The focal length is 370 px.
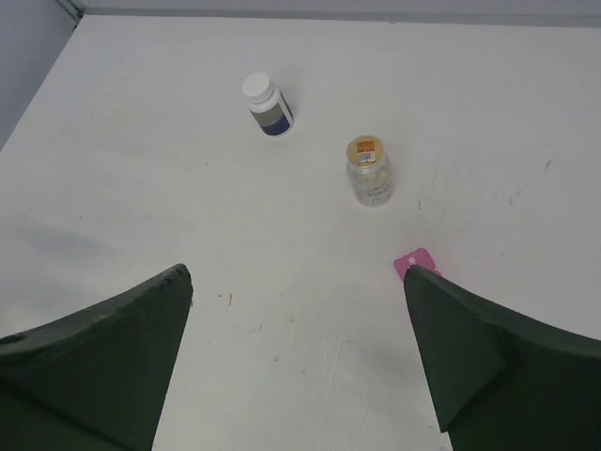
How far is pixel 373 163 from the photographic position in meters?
0.380

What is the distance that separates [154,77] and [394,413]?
2.183 feet

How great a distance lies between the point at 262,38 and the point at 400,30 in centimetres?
23.1

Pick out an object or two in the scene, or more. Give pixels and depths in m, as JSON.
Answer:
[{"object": "vial", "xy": [372, 177], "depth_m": 0.396}]

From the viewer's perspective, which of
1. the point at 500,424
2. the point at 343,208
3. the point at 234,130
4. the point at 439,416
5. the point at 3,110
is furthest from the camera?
the point at 3,110

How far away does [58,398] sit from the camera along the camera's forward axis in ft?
0.226

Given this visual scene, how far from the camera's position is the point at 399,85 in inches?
20.07

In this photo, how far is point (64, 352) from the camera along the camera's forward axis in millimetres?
70

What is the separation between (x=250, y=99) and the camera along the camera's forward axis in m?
0.474

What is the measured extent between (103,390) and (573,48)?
59.8 centimetres

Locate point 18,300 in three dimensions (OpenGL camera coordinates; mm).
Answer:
(-452, -115, -576)

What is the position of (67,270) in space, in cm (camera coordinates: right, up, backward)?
(-36.9, -6.6, -56.9)

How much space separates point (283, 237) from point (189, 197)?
0.169 metres

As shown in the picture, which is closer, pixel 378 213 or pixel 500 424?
pixel 500 424

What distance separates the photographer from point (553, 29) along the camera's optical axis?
473mm

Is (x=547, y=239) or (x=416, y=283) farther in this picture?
(x=547, y=239)

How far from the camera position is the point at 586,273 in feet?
1.207

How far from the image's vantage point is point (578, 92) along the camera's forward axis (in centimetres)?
43.4
